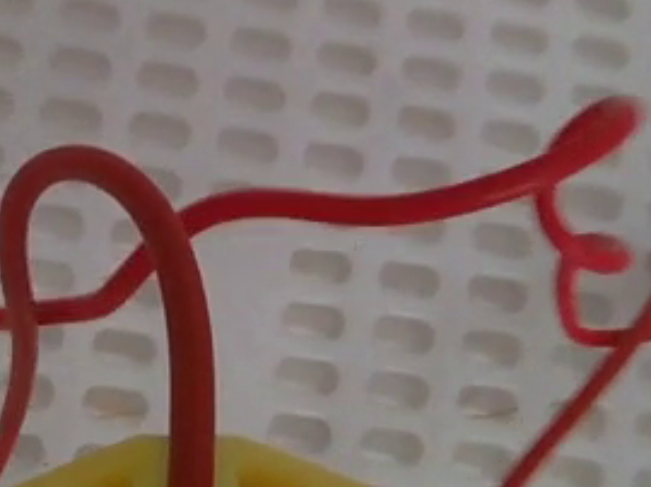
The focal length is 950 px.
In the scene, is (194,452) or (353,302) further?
(353,302)

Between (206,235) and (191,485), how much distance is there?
0.307 ft

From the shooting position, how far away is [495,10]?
17.7 cm

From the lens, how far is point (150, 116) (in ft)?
0.532

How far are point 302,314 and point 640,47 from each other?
0.264 ft

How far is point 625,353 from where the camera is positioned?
0.176 meters

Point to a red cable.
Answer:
(191,401)

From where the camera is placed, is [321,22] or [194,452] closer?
[194,452]

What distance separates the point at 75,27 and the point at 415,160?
6.5 centimetres

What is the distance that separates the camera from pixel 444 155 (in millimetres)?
173

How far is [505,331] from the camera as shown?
172mm

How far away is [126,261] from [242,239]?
20 millimetres

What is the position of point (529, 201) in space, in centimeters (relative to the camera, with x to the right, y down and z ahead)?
(3.5, -0.8, 17.6)

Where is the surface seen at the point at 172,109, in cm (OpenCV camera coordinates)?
(-2.7, -2.3, 16.3)

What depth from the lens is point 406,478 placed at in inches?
6.56

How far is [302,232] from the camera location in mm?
166

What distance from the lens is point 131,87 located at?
0.162 m
